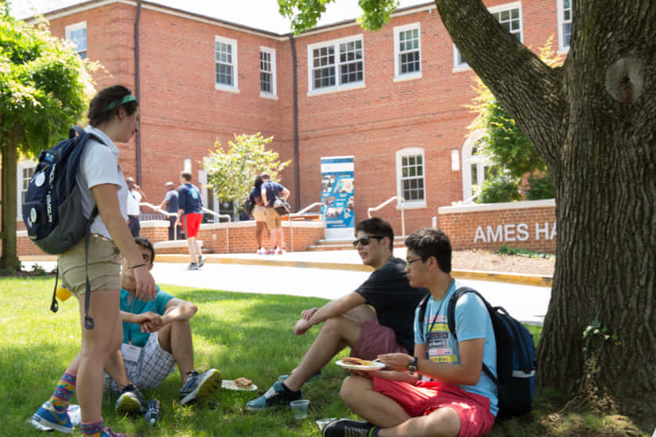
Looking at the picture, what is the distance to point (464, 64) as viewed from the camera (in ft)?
80.0

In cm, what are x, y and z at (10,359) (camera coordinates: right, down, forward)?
(-250, 111, 621)

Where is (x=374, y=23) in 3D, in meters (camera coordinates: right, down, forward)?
(0.58, -2.41, 9.62)

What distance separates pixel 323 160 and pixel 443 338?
21389 mm

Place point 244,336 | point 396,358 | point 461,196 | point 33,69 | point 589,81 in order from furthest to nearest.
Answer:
point 461,196
point 33,69
point 244,336
point 589,81
point 396,358

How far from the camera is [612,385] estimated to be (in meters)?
4.82

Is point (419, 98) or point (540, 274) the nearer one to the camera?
point (540, 274)

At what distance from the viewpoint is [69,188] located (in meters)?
3.82

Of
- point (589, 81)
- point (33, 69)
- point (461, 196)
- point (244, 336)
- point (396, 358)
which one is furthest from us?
point (461, 196)

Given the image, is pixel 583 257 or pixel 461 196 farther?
pixel 461 196

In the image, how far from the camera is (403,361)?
4.13m

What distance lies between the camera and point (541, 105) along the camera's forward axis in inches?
207

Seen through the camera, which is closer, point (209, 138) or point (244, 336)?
point (244, 336)

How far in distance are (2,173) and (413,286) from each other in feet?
37.5

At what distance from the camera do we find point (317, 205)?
26894 mm

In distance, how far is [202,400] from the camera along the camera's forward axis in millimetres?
5080

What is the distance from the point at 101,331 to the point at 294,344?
3348mm

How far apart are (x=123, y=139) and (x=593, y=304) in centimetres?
303

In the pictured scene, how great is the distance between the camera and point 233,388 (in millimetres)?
5363

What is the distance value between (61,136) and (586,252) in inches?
426

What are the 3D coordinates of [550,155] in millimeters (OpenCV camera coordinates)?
(1508, -425, 5284)

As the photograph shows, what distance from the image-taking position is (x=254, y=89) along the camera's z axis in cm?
2764

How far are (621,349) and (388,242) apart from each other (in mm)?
1585
